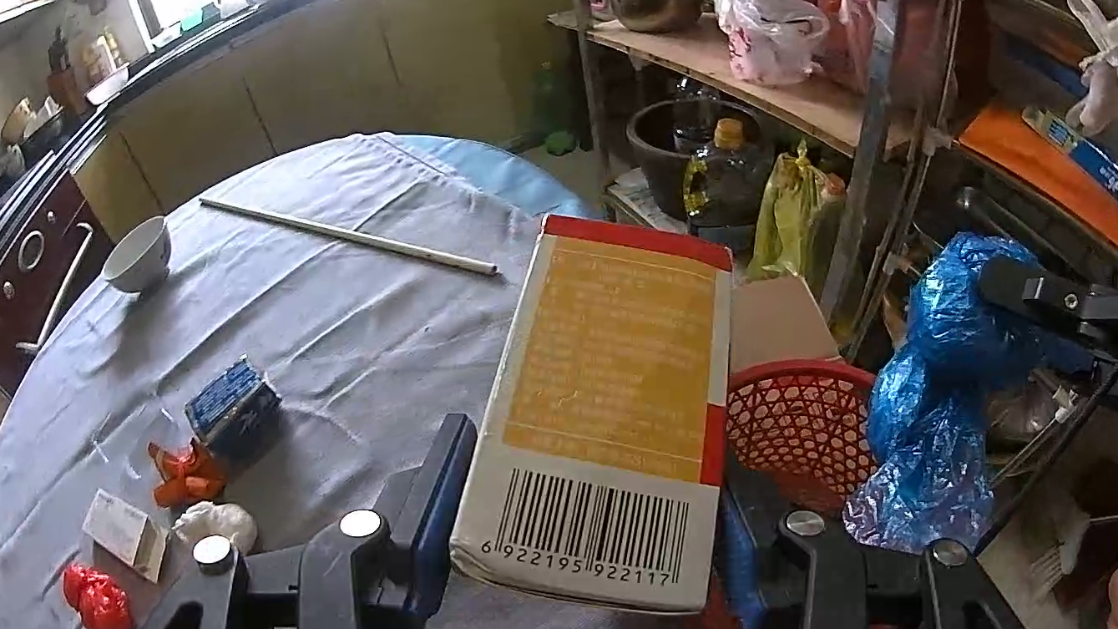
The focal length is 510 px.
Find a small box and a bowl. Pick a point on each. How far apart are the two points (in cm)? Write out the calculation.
Small box: pixel (593, 488), depth: about 8.4 cm
Bowl: pixel (139, 261), depth: about 43.8 cm
Offset in the image plane: about 51.9 cm
Depth offset = 43.8 - 8.4 = 35.4 cm
Distance = sqrt(offset in the image plane^2 + depth offset^2) = sqrt(51.9^2 + 35.4^2) = 62.8 cm
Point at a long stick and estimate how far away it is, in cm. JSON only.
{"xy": [222, 205], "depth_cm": 58.8}
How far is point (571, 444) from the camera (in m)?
0.087
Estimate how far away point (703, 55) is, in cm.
74.2
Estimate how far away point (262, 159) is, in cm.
127.7
